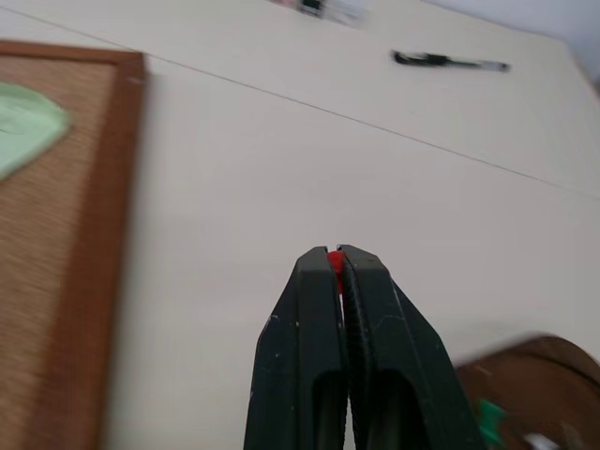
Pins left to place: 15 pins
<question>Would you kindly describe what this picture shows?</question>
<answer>A dark gripper holds something red above a pale tabletop, with a wood-framed brown board on the left, a pen at the upper right and a brown container at the lower right.</answer>
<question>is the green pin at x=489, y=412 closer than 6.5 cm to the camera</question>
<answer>No.</answer>
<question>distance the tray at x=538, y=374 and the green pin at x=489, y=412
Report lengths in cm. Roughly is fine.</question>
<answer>3 cm.</answer>
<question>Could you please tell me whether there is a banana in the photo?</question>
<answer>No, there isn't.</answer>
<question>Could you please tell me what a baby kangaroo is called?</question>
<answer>A baby kangaroo is called a joey.</answer>
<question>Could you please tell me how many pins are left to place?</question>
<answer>15 pins</answer>
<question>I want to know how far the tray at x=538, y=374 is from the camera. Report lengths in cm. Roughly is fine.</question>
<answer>15 cm.</answer>
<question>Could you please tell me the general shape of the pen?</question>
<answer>The pen is long and thin.</answer>
